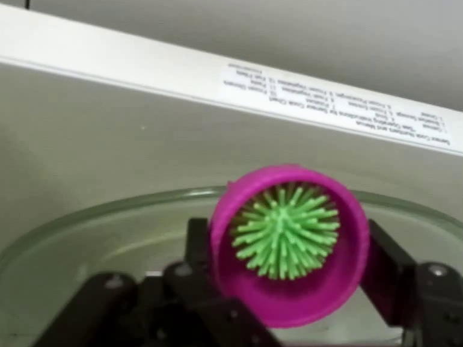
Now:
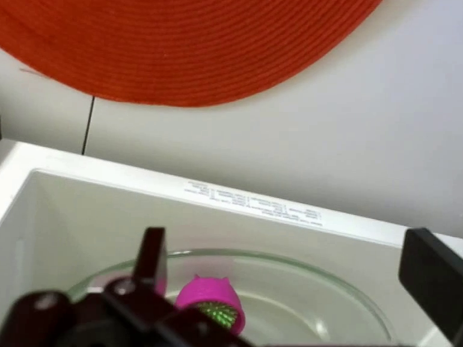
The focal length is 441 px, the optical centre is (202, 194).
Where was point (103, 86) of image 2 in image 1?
out of view
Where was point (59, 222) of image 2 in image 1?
out of view
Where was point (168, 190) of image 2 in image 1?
[196, 84]
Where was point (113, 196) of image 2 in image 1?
[95, 97]
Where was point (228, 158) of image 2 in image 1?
[298, 15]
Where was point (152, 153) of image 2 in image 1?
[160, 3]
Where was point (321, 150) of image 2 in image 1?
out of view
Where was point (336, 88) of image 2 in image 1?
out of view
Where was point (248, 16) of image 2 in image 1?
out of view
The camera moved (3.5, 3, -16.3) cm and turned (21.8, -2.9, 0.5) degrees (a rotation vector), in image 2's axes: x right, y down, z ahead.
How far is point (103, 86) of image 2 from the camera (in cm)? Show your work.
Same point in image 1: out of view, so can't triangulate
Estimated depth ~ 35.5 cm
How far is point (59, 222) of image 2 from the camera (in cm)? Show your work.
Same point in image 1: out of view, so can't triangulate
Estimated depth ~ 36.6 cm
